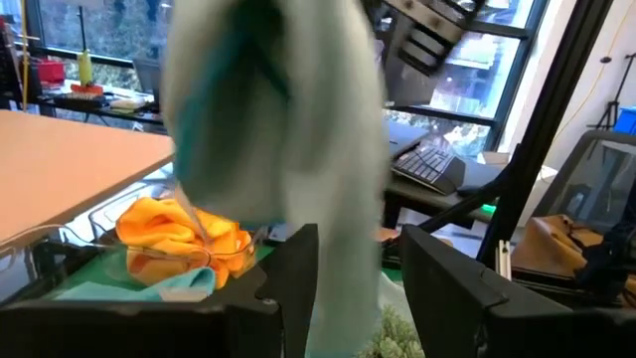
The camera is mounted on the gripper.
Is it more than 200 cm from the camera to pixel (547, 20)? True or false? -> True
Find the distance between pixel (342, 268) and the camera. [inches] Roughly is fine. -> About 5 in
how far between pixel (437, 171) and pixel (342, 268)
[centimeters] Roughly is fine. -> About 96 cm
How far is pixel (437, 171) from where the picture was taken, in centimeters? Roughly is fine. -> About 102 cm
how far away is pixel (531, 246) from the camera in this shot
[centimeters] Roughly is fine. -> About 114 cm
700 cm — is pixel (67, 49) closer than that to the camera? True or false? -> True
